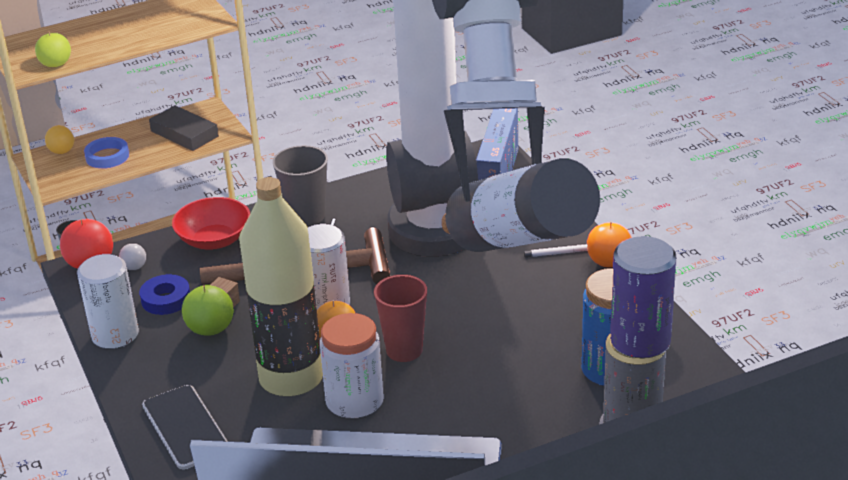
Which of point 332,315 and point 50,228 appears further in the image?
point 50,228

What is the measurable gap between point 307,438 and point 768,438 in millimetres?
661

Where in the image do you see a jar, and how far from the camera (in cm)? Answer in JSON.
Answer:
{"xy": [351, 365], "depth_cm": 189.0}

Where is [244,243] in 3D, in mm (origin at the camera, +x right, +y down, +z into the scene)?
(-226, 4, 1872)

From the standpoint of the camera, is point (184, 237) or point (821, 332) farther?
point (821, 332)

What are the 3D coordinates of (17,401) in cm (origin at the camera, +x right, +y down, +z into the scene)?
(-87.9, 34.9, 321.5)

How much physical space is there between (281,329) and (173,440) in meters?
0.199

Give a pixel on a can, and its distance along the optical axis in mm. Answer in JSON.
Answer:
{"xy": [329, 264], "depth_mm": 2068}

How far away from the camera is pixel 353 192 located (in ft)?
7.834

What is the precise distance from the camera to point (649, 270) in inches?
60.67

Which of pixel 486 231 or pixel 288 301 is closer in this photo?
pixel 486 231

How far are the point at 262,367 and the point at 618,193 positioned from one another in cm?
195.1

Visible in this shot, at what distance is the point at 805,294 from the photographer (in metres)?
3.406

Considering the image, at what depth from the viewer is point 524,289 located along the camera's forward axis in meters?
2.160

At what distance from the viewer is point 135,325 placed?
209.4cm

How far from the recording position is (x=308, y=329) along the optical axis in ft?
6.384

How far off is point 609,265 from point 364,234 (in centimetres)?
37.5

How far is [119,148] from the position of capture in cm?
346.6

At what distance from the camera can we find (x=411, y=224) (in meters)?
2.246
